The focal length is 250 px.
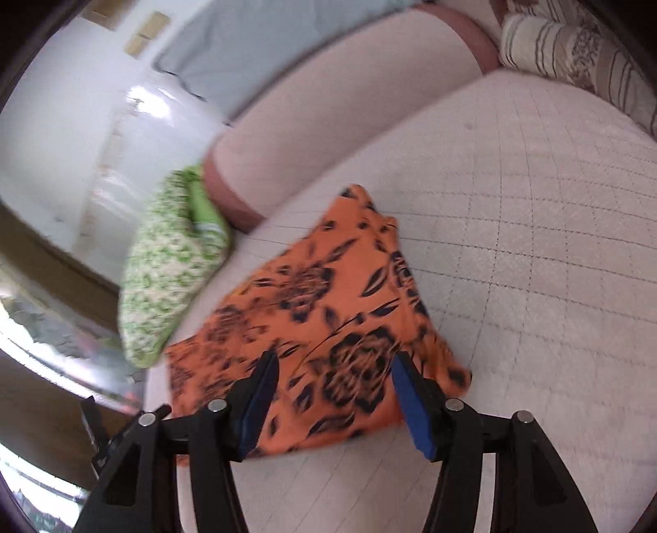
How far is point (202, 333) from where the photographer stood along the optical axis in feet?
1.40

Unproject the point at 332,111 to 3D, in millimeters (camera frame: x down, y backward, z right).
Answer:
(-346, -403, -2)

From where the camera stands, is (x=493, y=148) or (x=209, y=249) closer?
(x=493, y=148)

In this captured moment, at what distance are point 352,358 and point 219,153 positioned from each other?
55.9cm

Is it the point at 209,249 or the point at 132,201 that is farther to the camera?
the point at 132,201

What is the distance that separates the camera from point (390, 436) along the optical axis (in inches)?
7.13

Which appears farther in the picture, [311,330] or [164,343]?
[164,343]

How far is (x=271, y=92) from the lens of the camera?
0.43 meters

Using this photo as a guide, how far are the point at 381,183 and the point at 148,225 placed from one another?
567 millimetres

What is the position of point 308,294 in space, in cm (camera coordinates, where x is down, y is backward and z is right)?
(0.6, -27.7, -2.7)

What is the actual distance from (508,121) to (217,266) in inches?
24.19

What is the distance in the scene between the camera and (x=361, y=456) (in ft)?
0.61

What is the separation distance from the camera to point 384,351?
0.18 meters

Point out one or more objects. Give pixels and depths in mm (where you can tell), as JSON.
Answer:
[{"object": "seat", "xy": [534, 287], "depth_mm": 162}, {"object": "striped cushion", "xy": [575, 53]}, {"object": "backrest", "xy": [349, 115], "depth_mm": 405}]

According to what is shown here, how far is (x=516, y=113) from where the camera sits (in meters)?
0.23

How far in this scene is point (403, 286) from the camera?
0.20 metres

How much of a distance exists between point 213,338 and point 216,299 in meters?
0.14

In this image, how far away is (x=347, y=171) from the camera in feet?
1.41
